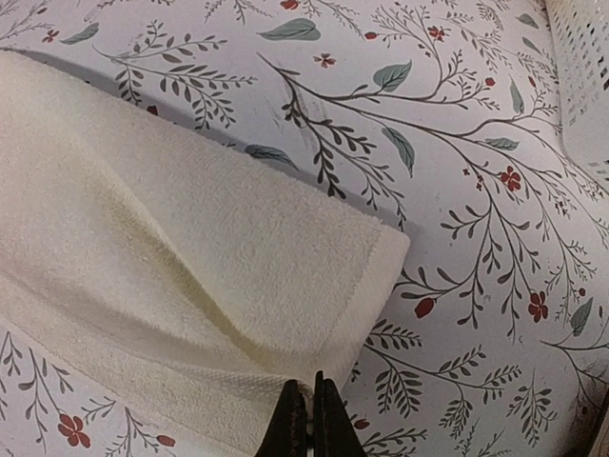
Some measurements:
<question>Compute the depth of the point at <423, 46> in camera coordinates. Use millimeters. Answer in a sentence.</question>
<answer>The range from the camera to the point at <423, 46> is 171 mm.</answer>
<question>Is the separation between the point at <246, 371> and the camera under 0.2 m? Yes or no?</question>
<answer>yes</answer>
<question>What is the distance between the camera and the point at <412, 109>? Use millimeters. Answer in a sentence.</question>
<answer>The z-distance from the camera to the point at <412, 109> is 158 mm.</answer>
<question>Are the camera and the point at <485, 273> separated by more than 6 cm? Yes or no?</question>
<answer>yes</answer>
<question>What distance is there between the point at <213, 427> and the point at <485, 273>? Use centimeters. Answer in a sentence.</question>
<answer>A straight line from the point at <213, 427> to the point at <485, 273> would be 14.6 cm long.</answer>
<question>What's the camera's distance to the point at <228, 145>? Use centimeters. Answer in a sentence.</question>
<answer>In camera coordinates, the point at <228, 145> has a depth of 14.0 cm.</answer>
